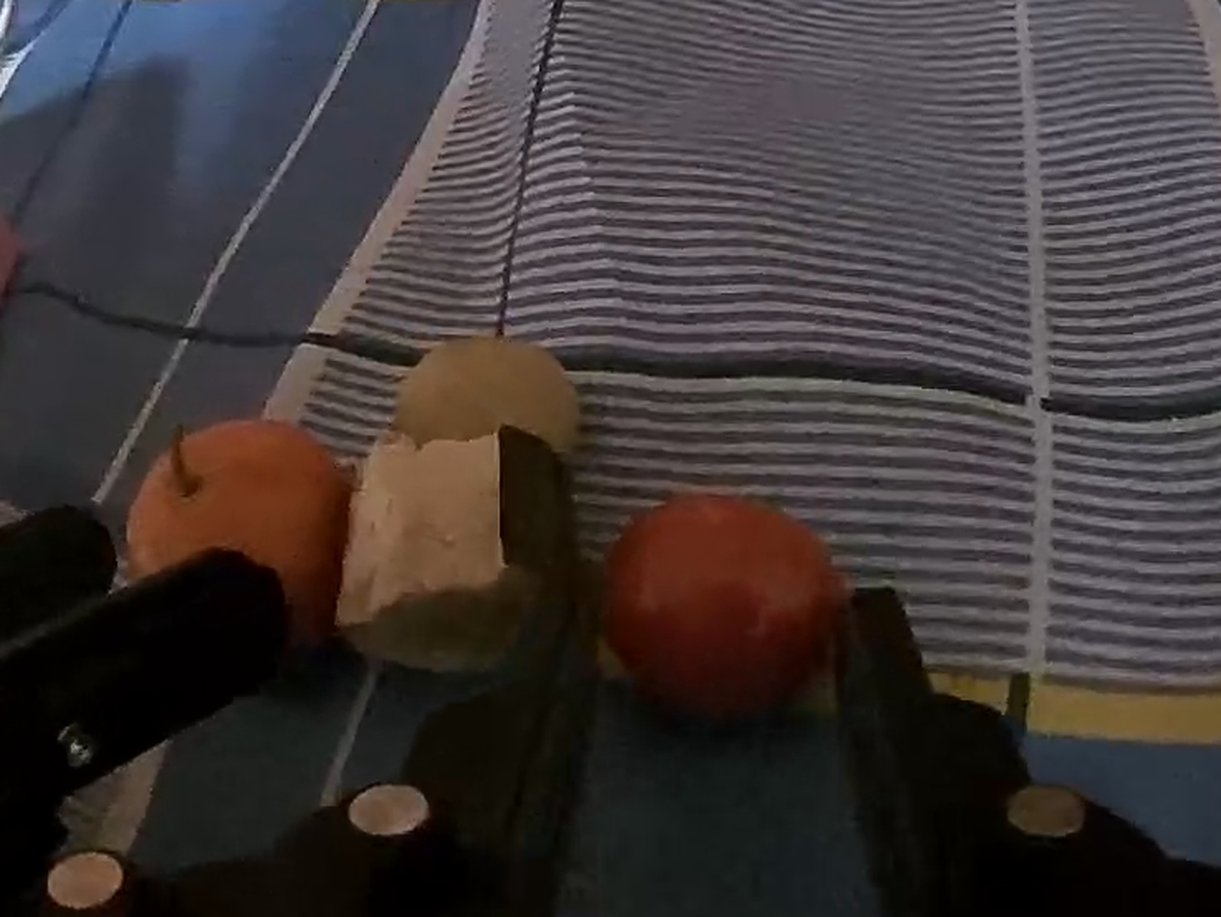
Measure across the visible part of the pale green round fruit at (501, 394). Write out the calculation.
Actual size ≈ 2.7 cm
Endpoints: (399, 386), (577, 400)
Apparent size = √((577 − 399)² + (400 − 386)²) = 179 px
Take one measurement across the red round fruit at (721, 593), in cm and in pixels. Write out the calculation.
Actual size ≈ 2.8 cm
Endpoints: (687, 714), (748, 499)
Apparent size = √((748 − 687)² + (714 − 499)²) = 223 px
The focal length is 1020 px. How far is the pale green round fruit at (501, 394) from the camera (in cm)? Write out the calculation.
Distance from the camera = focal length × actual size / apparent size = 1020 × 2.7 / 179 = 15.4 cm
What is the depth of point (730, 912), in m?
0.113
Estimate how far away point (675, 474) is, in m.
0.150
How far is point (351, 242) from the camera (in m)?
0.199
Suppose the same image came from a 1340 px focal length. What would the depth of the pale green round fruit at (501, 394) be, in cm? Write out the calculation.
Distance from the camera = focal length × actual size / apparent size = 1340 × 2.7 / 179 = 20.2 cm
